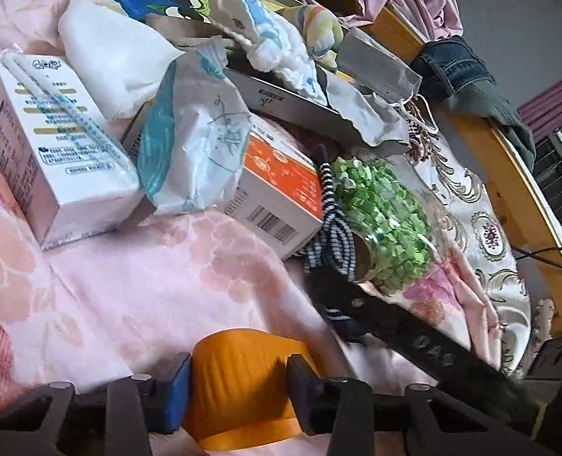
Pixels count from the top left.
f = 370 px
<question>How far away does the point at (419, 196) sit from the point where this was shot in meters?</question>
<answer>Approximately 0.380 m</answer>
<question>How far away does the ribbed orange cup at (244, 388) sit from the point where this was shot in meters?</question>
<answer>Approximately 0.124 m</answer>
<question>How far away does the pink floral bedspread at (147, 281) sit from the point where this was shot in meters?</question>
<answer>Approximately 0.175 m</answer>
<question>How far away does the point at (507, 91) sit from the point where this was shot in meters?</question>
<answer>Approximately 2.386 m</answer>
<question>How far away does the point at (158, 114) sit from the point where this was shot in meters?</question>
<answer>Approximately 0.160 m</answer>
